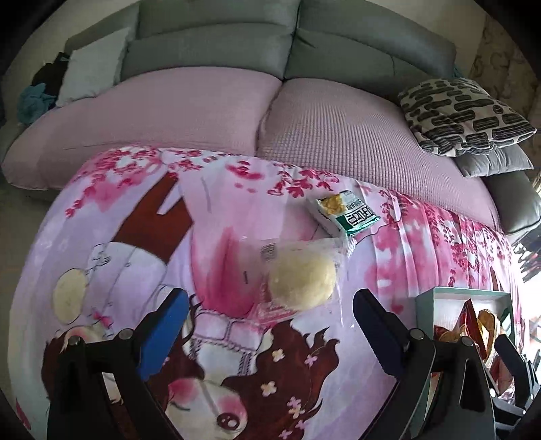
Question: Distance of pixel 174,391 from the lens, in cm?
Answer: The distance between the lens and pixel 174,391 is 12 cm.

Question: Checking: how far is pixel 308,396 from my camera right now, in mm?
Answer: Looking through the camera, pixel 308,396 is about 135 mm away.

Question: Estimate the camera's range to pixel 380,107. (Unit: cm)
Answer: The depth of pixel 380,107 is 47 cm.

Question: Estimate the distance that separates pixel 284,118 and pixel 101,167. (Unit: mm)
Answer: Taking depth into account, pixel 284,118 and pixel 101,167 are 354 mm apart.

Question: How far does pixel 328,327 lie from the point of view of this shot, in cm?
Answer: From the viewpoint of this photo, pixel 328,327 is 17 cm away.

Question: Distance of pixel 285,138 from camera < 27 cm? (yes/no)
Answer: No.

